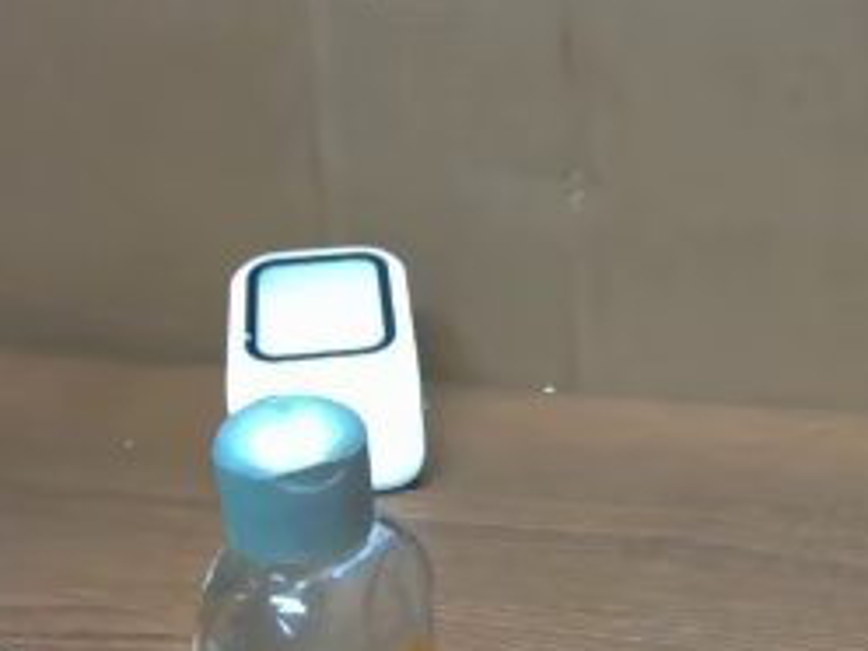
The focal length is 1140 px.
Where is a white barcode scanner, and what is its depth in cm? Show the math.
Position in the image: (320, 299)
Edge pixels: (229, 369), (418, 369)
Size in the image = 418 - 229 = 189 px
Physical size ≈ 8.8 cm
Distance from the camera = focal length · physical size / size in the image = 1140 · 8.8 / 189 = 53.1 cm
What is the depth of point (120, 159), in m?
0.675
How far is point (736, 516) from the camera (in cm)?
51.9
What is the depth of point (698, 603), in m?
0.457
